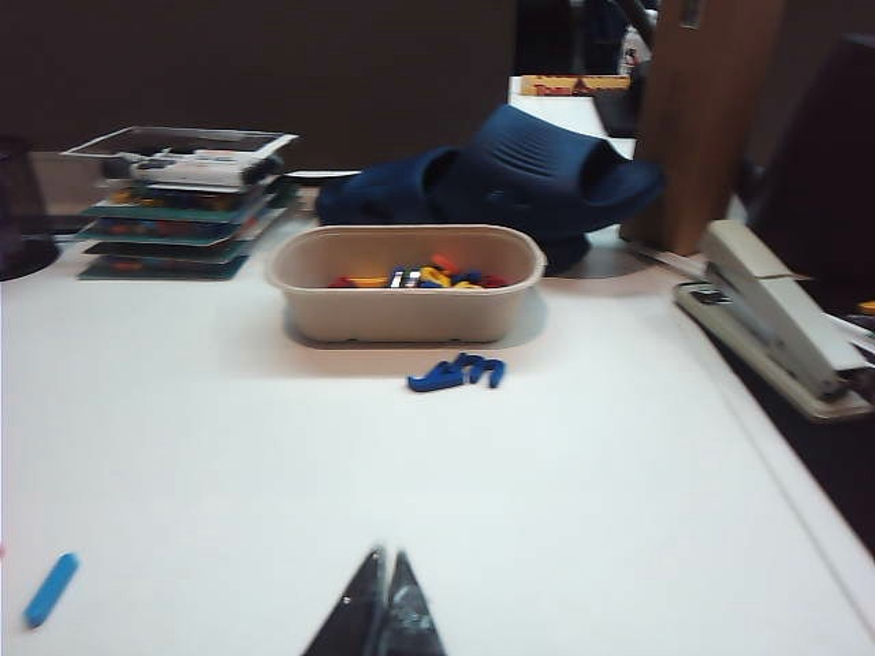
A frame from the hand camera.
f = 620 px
1. Which way, and how far, should the hand shift sideways to be centered on the straight light blue letter (millimetres)? Use a full sentence.
The side-to-side move that centers the gripper on the straight light blue letter is 154 millimetres left.
2. Tell the distance of the fingers tips to the stapler. Use millimetres. Use a full sentence.
Measured at the fingertips, my distance to the stapler is 355 millimetres.
3. Is the straight light blue letter higher or lower than the gripper's aim point in the wrist camera, and by what distance (millimetres)? Use a full sentence.
Measured in the wrist cam image, the straight light blue letter's vertical distance from the end effector's aim line is 144 millimetres down.
4. In gripper-forward terms, how far away is the straight light blue letter from the tips (millimetres)? Use a full sentence.
The axial distance from the jaws to the straight light blue letter is 96 millimetres.
